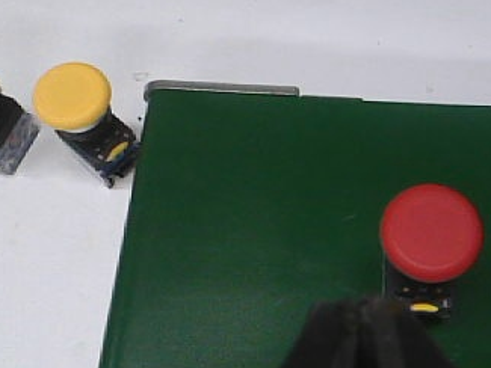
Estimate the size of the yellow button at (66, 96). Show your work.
Actual span ≈ 3.6 cm
Opposite edges: (33, 96), (109, 96)
Span in the image = 109 - 33 = 76 px
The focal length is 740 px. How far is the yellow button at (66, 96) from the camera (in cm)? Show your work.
Depth = focal length × actual span / span in the image = 740 × 3.6 / 76 = 35.1 cm
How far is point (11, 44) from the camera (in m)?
0.468
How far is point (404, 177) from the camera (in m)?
0.362
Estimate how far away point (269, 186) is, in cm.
35.9
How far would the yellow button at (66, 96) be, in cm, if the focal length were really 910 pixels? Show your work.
Depth = focal length × actual span / span in the image = 910 × 3.6 / 76 = 43.1 cm
